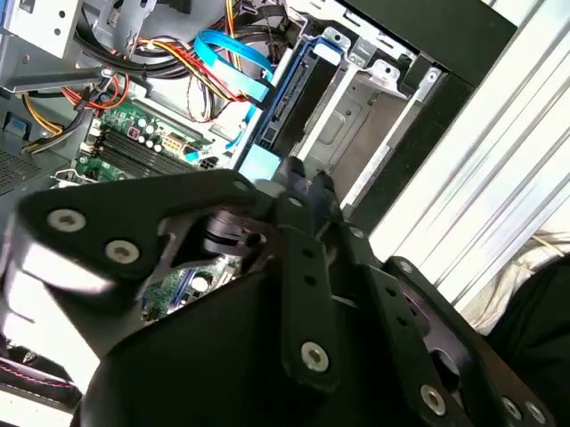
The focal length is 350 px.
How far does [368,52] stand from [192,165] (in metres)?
0.221

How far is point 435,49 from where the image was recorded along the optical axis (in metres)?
0.189

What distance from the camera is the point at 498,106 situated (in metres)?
0.371

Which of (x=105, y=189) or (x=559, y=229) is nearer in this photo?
(x=105, y=189)

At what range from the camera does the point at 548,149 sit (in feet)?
1.267

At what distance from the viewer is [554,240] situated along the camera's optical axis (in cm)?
65.6

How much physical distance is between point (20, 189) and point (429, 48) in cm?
34.5

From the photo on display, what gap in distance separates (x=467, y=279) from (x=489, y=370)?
0.410 m

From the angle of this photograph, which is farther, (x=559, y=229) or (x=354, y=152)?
(x=559, y=229)

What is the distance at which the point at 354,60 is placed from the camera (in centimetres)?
20.9

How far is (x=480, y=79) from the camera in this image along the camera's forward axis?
0.640 ft

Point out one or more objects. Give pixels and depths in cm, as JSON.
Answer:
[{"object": "disk", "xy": [285, 107], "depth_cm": 22.1}]

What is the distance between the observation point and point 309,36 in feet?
0.680

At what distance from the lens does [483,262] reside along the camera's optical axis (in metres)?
0.443

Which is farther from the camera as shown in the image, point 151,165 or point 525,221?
point 525,221

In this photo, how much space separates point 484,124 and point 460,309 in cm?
24.6

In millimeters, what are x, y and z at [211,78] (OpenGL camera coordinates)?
(-59, 109, -288)

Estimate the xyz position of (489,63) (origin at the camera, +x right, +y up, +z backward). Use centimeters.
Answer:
(11.3, 8.2, -19.2)
